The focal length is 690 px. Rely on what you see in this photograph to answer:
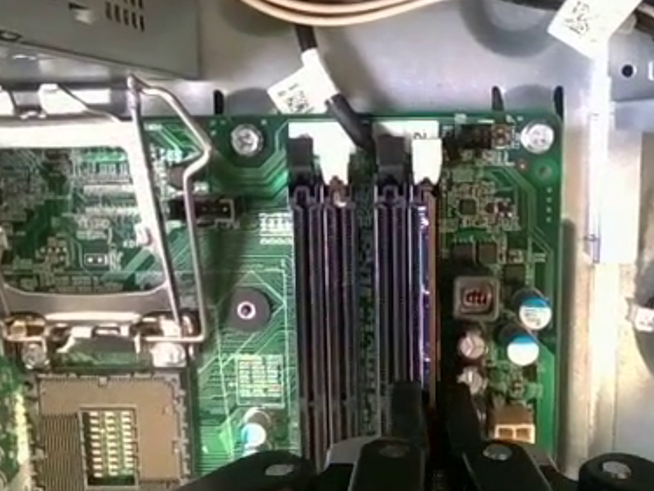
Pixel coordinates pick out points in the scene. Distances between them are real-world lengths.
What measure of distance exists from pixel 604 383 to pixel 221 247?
113 mm

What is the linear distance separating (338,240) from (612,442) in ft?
0.342

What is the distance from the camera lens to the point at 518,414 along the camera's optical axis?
6.76 inches

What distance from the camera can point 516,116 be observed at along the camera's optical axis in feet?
0.549

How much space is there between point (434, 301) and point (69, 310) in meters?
0.091

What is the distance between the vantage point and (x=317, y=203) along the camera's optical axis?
16.8 cm

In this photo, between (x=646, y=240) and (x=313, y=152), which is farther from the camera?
(x=646, y=240)

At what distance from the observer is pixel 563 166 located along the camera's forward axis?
177mm

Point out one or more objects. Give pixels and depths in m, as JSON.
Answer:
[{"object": "open processor socket", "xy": [102, 435], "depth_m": 0.190}]

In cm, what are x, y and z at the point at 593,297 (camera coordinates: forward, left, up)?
(18.6, -7.3, -1.4)

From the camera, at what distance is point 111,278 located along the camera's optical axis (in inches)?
7.13

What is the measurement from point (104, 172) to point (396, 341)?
0.276ft

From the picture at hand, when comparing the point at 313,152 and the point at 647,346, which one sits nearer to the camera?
the point at 313,152

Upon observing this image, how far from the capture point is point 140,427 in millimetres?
188

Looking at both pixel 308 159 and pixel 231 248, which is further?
pixel 231 248

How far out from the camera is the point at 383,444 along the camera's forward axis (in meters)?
0.126

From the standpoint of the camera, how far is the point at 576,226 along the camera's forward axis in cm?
18.0

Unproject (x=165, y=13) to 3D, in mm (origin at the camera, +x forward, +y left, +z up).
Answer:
(154, 36, 52)
